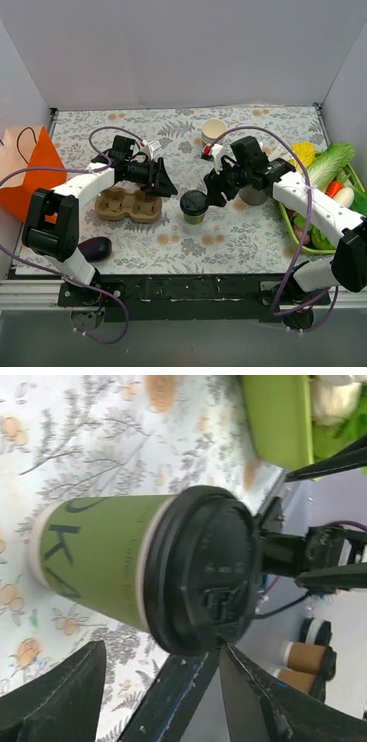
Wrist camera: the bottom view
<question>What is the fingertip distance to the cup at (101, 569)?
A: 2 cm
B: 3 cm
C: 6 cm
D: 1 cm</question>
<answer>C</answer>
